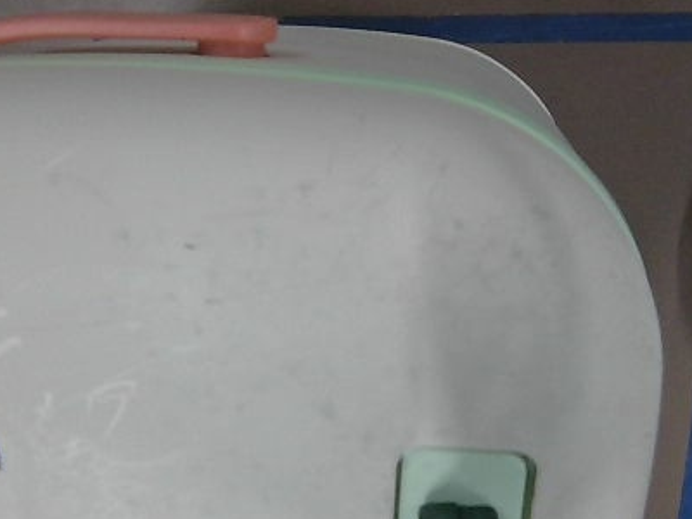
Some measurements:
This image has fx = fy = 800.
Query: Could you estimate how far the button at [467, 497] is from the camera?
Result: 5.9 inches
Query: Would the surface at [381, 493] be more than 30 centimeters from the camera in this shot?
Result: No
